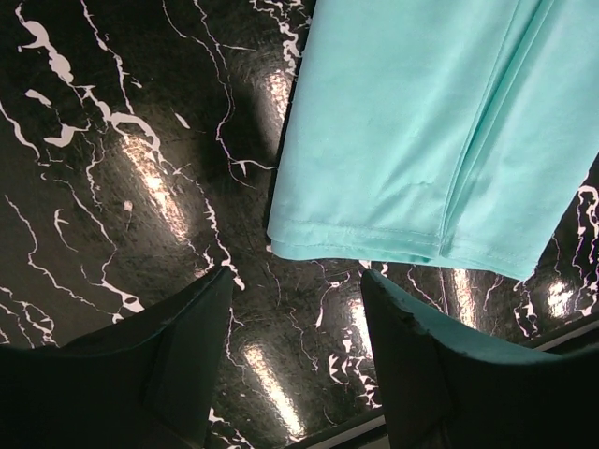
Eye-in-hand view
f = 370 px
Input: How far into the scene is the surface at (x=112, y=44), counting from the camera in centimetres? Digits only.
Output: 17.8
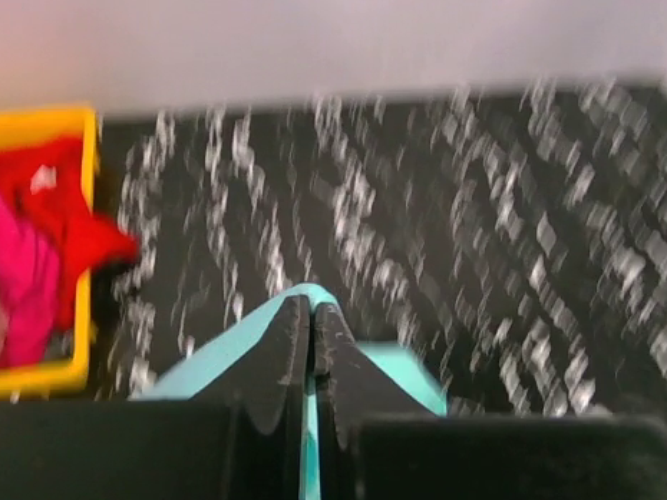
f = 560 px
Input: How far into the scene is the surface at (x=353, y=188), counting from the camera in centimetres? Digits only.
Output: 75.4
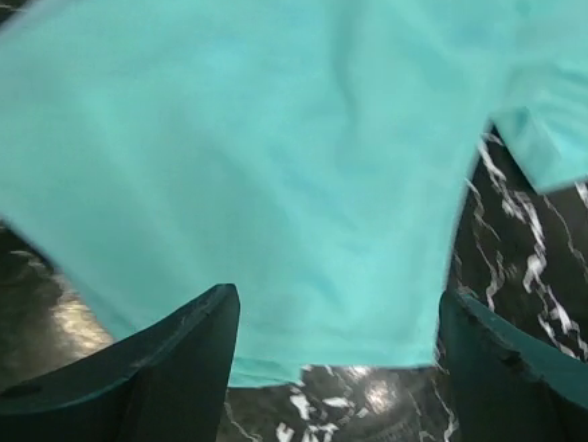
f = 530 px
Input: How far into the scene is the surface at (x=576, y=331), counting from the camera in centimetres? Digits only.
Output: 31.1
